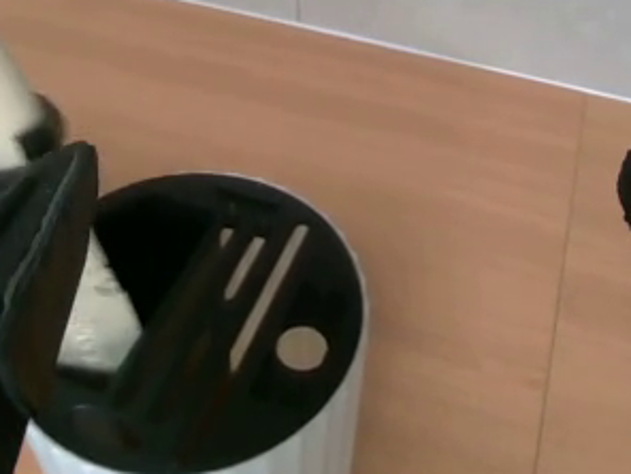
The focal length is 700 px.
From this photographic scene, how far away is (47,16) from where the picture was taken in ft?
2.545

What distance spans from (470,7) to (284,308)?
0.492 metres

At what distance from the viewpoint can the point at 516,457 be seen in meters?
0.475

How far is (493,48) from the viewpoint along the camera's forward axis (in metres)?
0.701

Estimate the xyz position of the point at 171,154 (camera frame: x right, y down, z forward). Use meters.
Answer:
(-0.136, -0.077, 0.649)

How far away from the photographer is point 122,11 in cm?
77.2

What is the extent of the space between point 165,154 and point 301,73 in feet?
0.560

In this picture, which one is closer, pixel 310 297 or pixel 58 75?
pixel 310 297

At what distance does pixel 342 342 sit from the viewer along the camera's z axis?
0.931 feet

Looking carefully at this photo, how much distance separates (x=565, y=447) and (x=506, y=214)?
0.208 meters

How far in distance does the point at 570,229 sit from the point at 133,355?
0.440 m

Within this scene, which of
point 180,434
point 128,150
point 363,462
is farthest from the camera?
point 128,150

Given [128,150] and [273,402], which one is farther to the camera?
[128,150]

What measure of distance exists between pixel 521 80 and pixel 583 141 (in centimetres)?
9.1

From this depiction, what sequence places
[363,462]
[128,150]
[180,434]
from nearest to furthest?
1. [180,434]
2. [363,462]
3. [128,150]

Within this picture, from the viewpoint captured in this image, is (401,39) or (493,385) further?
(401,39)

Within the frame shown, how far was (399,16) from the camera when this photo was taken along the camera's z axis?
0.712 m

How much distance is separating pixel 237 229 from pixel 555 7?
0.477 meters

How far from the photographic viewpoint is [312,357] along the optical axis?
28.0 cm

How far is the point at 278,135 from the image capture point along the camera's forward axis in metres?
0.668

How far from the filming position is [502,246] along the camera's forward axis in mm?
591

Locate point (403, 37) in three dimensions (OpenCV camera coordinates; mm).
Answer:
(93, -212, 729)

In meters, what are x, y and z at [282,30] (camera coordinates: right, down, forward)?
(-0.038, -0.227, 0.753)
